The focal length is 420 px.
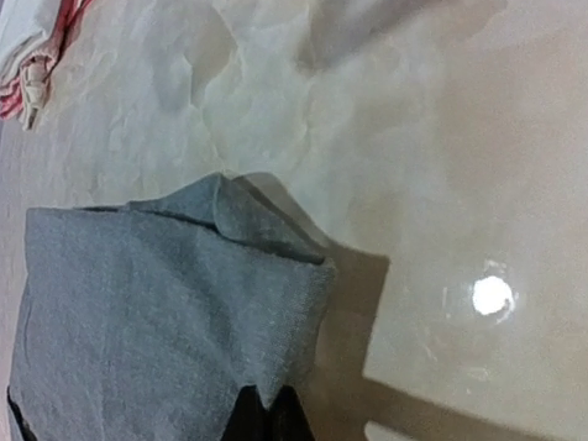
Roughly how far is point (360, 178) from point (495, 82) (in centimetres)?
4.0

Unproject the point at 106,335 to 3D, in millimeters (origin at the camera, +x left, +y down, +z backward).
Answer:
(74, 47, -152)

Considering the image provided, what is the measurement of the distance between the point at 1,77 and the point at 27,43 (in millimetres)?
87

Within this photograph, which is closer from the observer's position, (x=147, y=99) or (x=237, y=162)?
(x=237, y=162)

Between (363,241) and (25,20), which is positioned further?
(25,20)

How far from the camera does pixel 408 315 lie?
3.61 inches

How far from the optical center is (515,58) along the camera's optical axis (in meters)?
0.08

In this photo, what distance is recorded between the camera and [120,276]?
0.15 meters

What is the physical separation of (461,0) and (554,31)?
2.4 cm

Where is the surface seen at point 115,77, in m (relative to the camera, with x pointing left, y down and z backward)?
(0.100, -0.080, -0.211)

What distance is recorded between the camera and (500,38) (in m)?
0.08

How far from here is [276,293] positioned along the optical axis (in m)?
0.10

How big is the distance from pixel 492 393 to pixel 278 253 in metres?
0.06

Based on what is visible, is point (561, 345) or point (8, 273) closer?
point (561, 345)

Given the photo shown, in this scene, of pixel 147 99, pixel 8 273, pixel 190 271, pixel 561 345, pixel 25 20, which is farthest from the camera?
pixel 8 273

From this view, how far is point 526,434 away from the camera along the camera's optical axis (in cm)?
7.0

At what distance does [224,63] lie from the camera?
0.14 metres

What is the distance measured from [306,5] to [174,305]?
0.10m

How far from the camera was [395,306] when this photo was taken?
3.70 inches

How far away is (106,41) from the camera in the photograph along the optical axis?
0.23m

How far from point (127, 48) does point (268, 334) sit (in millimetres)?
182

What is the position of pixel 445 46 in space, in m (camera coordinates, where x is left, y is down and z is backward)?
(-0.036, -0.040, -0.089)

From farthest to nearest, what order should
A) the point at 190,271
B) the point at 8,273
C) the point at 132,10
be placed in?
the point at 8,273 → the point at 132,10 → the point at 190,271
